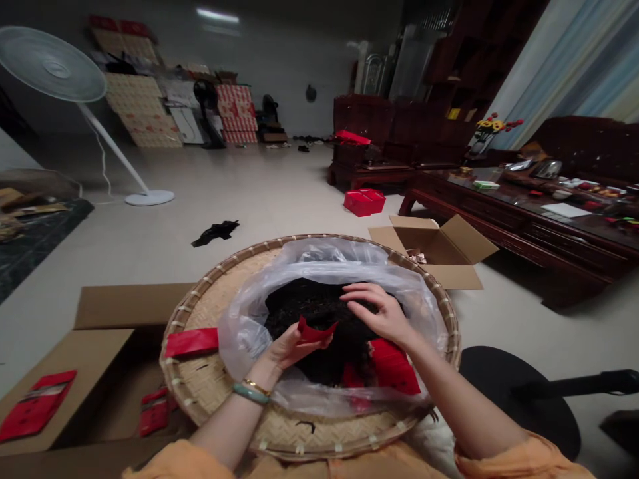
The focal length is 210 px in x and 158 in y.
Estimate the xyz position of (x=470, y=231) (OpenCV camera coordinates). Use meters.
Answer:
(0.761, -0.056, 0.970)

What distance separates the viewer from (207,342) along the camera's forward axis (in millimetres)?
483

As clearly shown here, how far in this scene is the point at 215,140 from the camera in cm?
432.0

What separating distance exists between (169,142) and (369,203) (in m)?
4.44

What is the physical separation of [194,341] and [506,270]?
1.66 metres

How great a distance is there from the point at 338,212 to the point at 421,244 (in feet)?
2.71

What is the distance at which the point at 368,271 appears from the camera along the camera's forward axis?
1.606ft

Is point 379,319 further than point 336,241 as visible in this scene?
No

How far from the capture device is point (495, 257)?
1.25m

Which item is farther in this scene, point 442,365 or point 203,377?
point 203,377

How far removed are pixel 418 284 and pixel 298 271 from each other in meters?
0.29

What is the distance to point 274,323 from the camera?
0.48 m

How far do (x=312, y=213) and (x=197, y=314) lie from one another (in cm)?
143.1

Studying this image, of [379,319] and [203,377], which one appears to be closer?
[379,319]

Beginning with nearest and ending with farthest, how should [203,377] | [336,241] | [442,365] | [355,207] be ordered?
[442,365], [203,377], [336,241], [355,207]

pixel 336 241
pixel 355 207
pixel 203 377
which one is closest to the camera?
pixel 203 377

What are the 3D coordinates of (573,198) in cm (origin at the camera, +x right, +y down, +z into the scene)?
(161.7, -34.7, 116.0)

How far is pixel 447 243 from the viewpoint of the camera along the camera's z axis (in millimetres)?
1088

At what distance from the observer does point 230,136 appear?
182.53 inches

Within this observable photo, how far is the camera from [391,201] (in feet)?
6.82

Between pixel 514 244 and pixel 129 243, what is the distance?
2686 millimetres

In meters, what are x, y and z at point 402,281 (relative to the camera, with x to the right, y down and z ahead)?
(0.216, 0.144, 0.519)

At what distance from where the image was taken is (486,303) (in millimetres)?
1099
